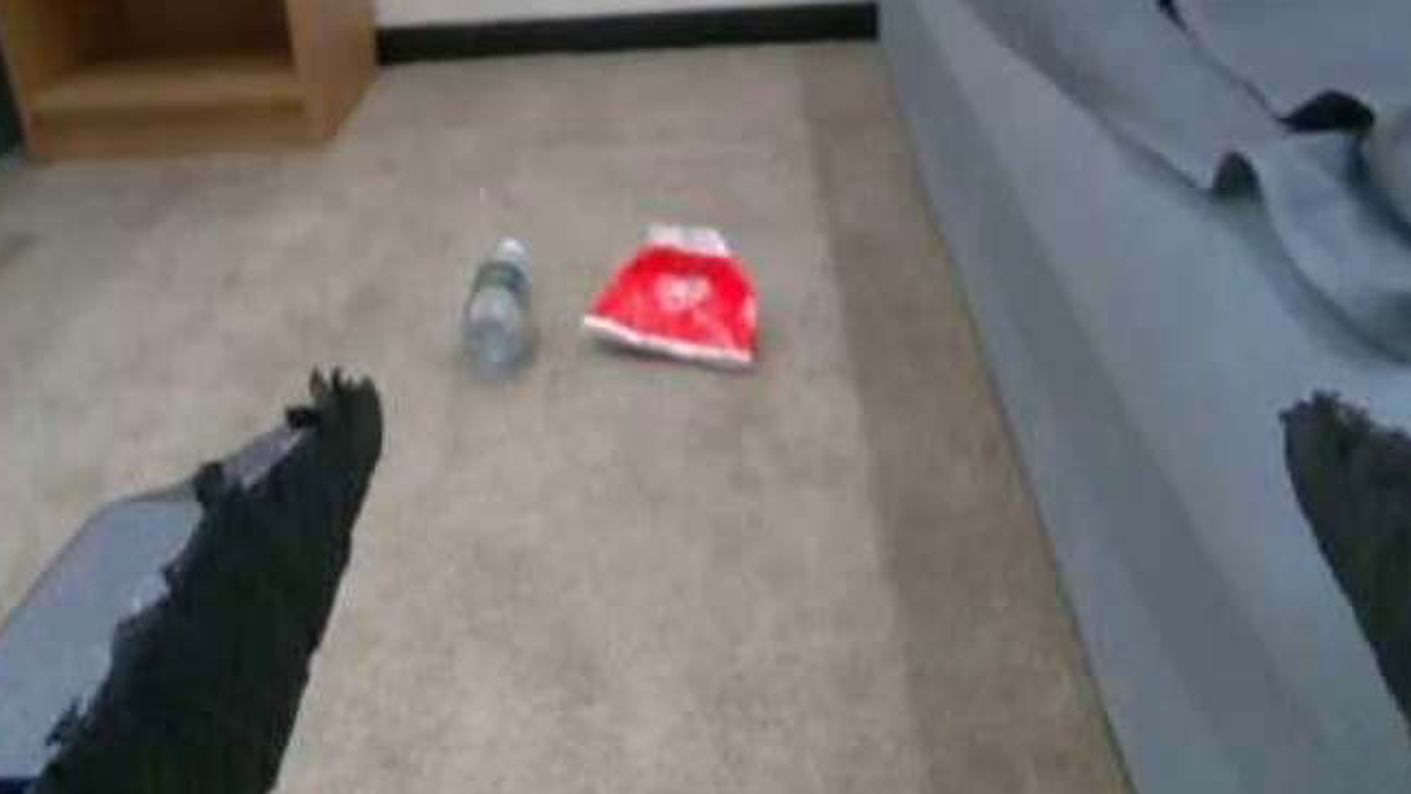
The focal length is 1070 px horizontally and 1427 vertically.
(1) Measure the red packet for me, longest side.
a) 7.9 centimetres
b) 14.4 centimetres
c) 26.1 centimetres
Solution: b
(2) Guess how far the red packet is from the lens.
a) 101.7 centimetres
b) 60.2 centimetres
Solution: a
